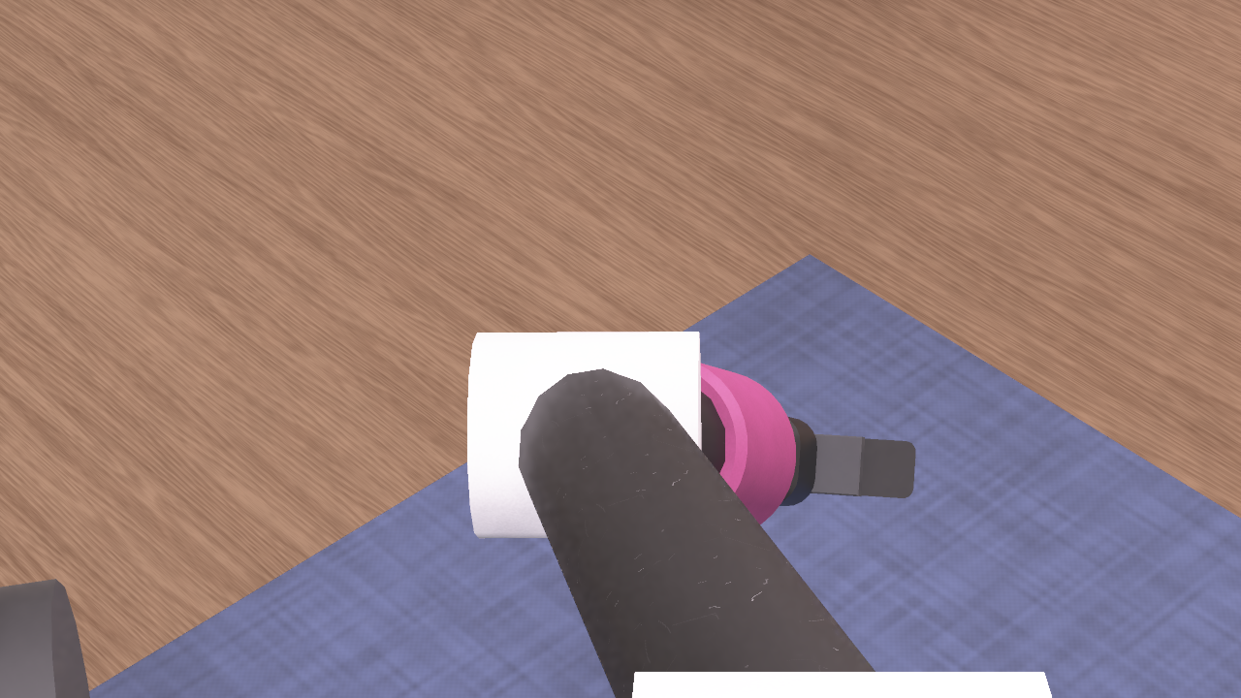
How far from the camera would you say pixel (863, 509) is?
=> The camera is 110 cm from pixel (863, 509).
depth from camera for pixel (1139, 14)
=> I'd say 308 cm.
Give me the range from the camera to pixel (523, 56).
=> Looks like 305 cm.
